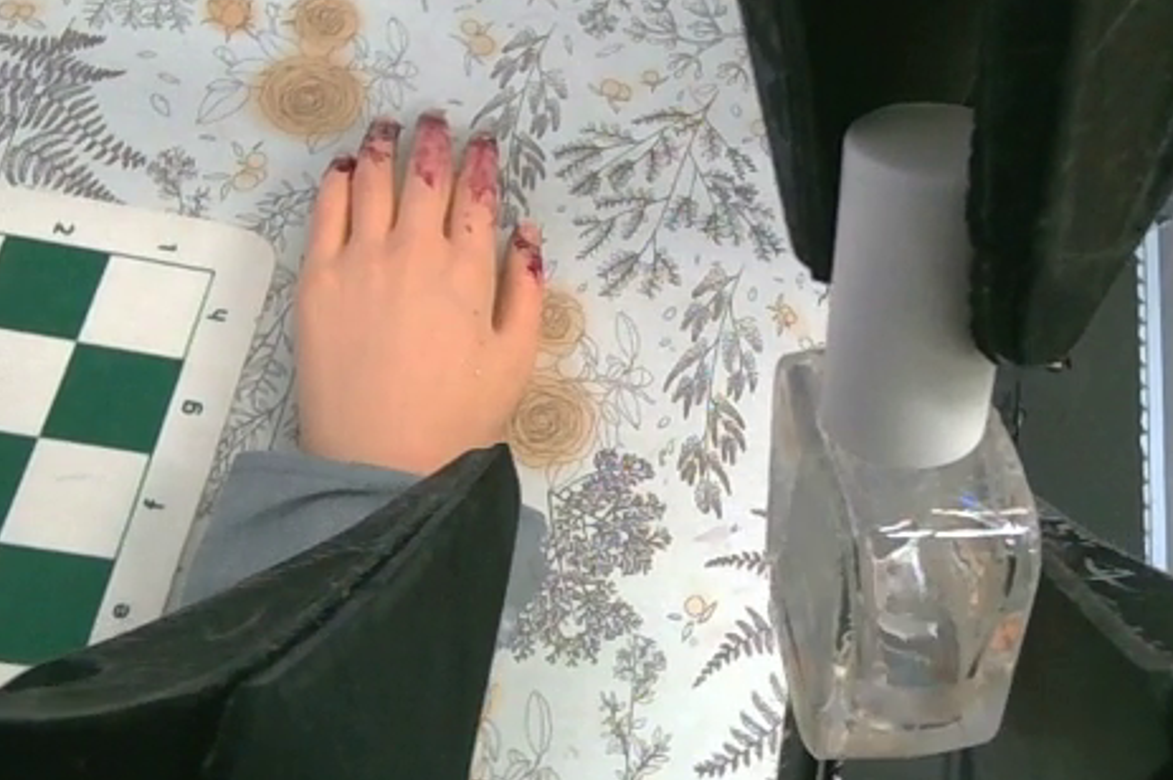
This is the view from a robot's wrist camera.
Input: Depth of the white cap from the viewer?
Output: Approximately 9.7 cm.
Input: What's the camera depth reading for the bottle?
Output: Approximately 10.2 cm.
Input: What's the distance between the white cap at pixel [908, 373] and the bottle at pixel [900, 492]?
Output: Approximately 1.3 cm.
Input: Tell me the actual length of the white cap.
Output: Approximately 3.3 cm.
Input: need width of the bottle
Output: Approximately 2.3 cm.
